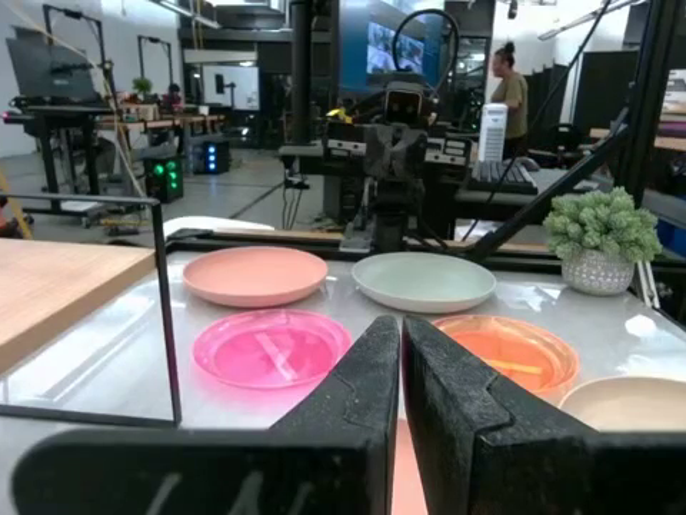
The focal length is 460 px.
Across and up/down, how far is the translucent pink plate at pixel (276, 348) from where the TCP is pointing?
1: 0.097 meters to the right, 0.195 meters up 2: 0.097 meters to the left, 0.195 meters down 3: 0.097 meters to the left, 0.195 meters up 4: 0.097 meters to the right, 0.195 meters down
2: 0.097 meters to the left, 0.195 meters down
